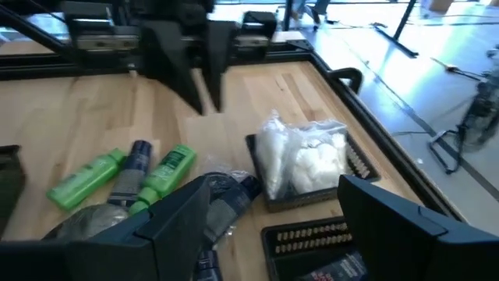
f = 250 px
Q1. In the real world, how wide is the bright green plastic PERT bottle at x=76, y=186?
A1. Approximately 0.036 meters.

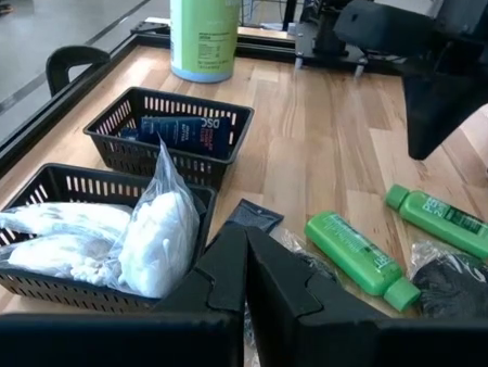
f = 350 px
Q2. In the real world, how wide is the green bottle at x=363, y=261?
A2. Approximately 0.033 meters.

